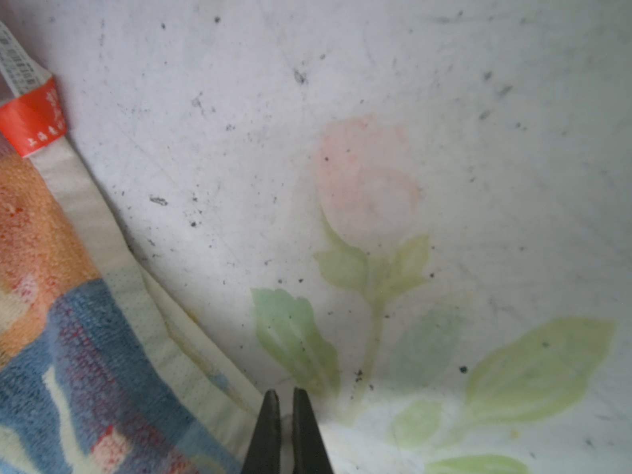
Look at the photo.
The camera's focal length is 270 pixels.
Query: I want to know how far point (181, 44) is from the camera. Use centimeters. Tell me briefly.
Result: Looking through the camera, point (181, 44) is about 9 cm away.
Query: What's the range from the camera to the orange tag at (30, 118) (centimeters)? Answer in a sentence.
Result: In camera coordinates, the orange tag at (30, 118) has a depth of 9 cm.
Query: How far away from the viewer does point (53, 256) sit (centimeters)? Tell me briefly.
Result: The picture puts point (53, 256) at a depth of 8 cm.
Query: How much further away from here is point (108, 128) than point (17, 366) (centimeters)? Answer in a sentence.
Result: Compared with point (17, 366), point (108, 128) is farther from the lens by 2 cm.
